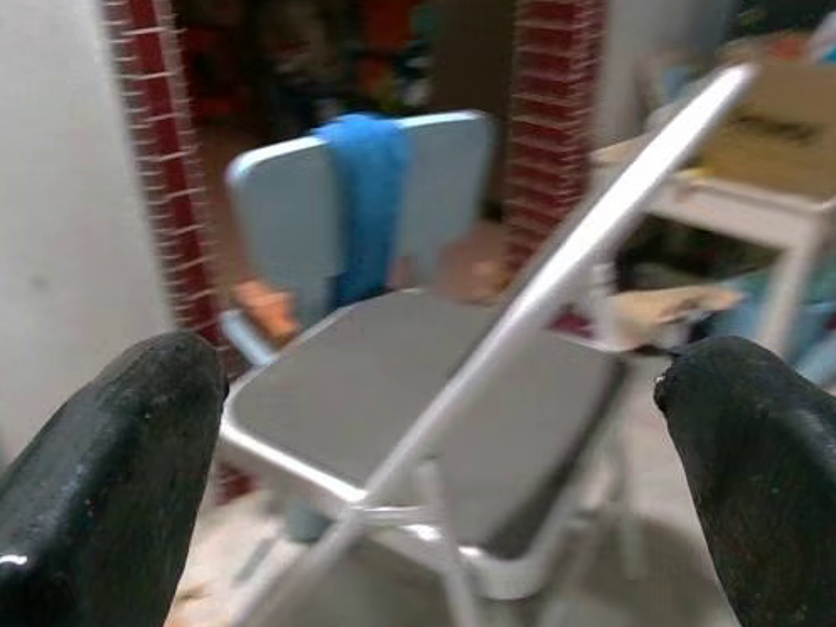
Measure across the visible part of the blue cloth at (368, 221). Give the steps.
Physical size ≈ 24.3 cm
Edge pixels: (359, 112), (375, 295)
Size in pixels = √((375 − 359)² + (295 − 112)²) = 184 px
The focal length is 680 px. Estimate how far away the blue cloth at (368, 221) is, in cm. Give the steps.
Depth = focal length × physical size ÷ size in pixels = 680 × 24.3 ÷ 184 = 89.8 cm
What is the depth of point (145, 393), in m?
0.076
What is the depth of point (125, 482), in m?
0.068
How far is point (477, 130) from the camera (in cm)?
92.7
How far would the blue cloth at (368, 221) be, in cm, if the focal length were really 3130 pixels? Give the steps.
Depth = focal length × physical size ÷ size in pixels = 3130 × 24.3 ÷ 184 = 413.4 cm
